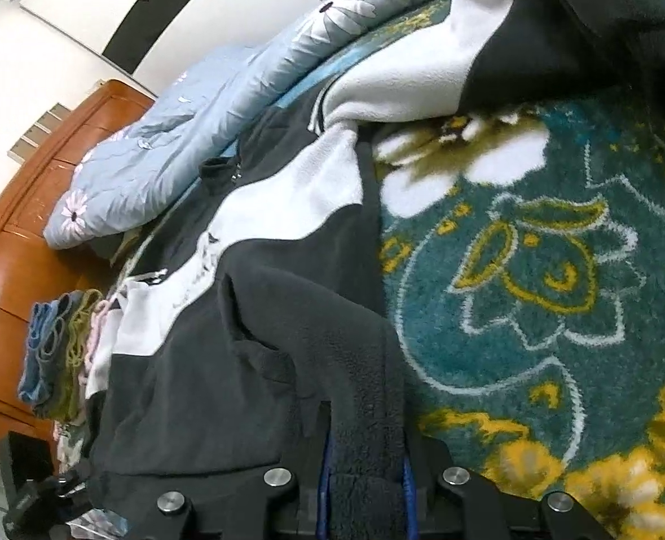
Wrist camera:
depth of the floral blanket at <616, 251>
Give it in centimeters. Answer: 9.4 cm
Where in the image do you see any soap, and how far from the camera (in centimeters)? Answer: Not in view
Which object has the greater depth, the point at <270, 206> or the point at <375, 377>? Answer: The point at <270, 206>
